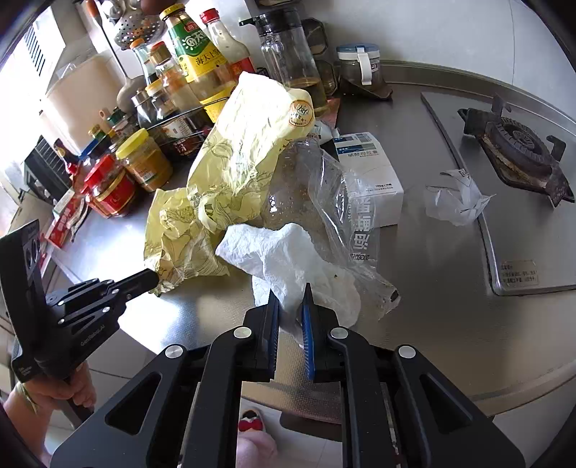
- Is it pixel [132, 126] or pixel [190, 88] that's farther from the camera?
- pixel [132, 126]
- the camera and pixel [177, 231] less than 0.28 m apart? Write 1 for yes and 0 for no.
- 1
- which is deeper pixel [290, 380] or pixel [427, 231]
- pixel [427, 231]
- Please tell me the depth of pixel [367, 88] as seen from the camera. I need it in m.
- 0.332 m
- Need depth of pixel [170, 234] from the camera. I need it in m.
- 0.178 m
